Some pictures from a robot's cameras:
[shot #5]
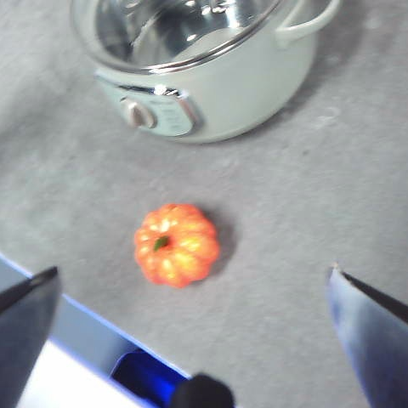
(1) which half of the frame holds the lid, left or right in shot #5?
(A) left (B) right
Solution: (A)
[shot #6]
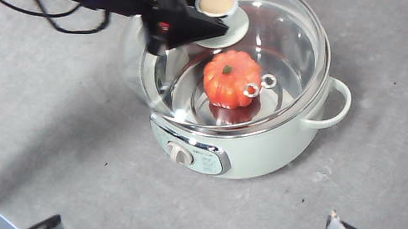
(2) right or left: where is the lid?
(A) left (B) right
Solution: (B)
